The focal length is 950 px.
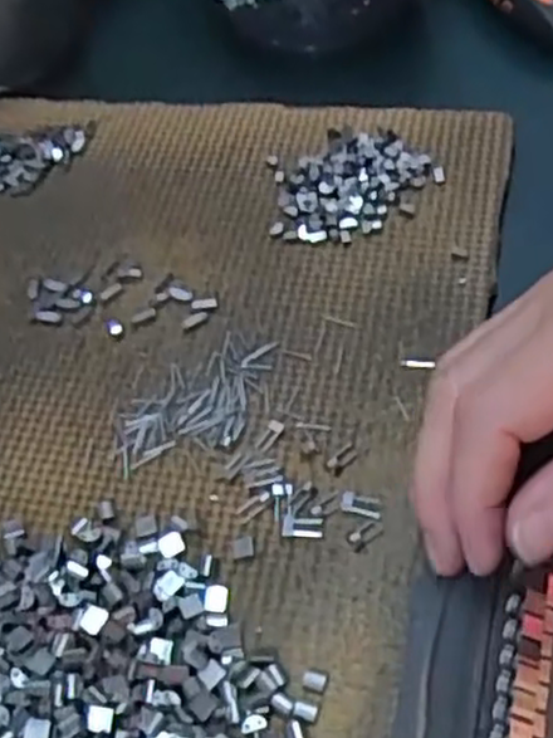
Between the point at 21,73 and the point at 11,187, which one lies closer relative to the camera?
the point at 11,187

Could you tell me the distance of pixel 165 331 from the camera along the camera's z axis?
34.7 centimetres

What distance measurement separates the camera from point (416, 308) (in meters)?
0.34

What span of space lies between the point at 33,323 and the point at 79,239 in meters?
0.04

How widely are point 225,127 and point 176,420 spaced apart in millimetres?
153

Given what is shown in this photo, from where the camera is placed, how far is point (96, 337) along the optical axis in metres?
0.35

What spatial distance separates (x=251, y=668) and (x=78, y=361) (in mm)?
137

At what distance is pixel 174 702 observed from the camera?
25.7 cm

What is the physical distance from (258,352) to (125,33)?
0.26m

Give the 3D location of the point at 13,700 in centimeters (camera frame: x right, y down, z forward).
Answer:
(-7.2, 9.1, 25.8)

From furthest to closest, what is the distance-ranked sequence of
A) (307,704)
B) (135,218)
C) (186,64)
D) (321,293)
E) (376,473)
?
(186,64) → (135,218) → (321,293) → (376,473) → (307,704)

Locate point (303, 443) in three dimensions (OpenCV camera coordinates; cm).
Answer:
(0.9, 2.4, 30.7)

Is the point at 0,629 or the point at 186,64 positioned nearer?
the point at 0,629

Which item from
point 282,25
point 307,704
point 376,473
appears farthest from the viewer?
point 282,25

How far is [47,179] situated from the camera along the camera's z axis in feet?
1.33

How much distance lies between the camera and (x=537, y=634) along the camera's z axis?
0.25 m

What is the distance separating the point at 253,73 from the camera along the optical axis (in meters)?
0.48

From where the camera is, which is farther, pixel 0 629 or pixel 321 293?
pixel 321 293

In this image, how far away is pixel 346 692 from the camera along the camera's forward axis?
10.17 inches

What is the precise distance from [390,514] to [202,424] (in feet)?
0.23

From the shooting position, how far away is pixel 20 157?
41.2 centimetres

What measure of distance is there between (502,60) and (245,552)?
0.917 ft

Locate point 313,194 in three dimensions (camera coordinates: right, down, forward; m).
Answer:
(0.014, -0.068, 0.374)
